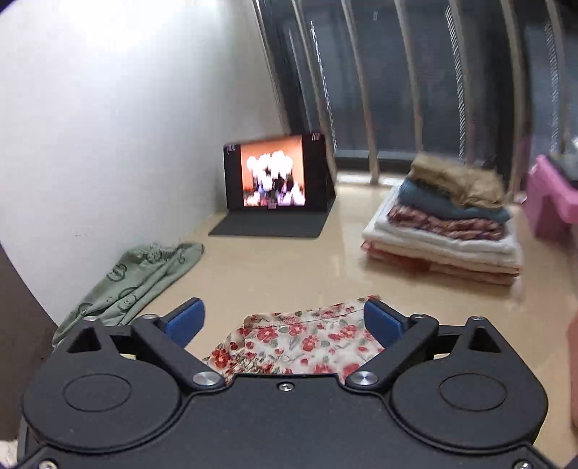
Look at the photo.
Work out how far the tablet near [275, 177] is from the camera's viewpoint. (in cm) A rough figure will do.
66 cm.
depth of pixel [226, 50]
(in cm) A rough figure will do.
66 cm.
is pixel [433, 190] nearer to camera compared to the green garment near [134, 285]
Yep.
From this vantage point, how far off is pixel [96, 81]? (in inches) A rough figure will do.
16 in.
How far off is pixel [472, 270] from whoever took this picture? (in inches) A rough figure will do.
13 in.
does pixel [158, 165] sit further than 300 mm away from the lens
Yep.
